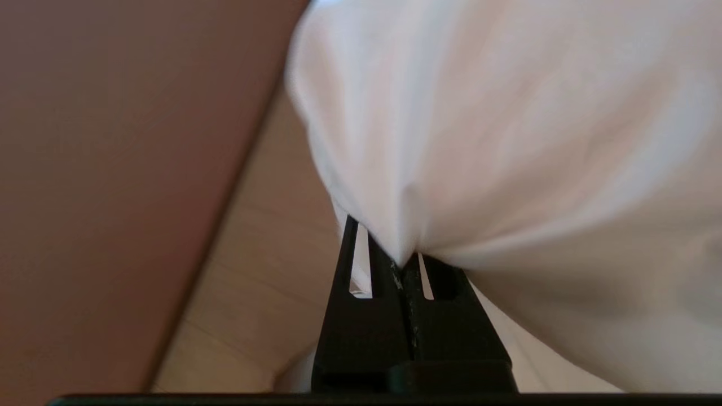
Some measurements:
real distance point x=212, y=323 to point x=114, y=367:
25.9 cm
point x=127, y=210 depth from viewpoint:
89.1 cm
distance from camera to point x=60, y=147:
74.6 cm
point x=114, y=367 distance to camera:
95.4 cm
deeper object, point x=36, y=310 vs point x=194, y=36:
point x=194, y=36
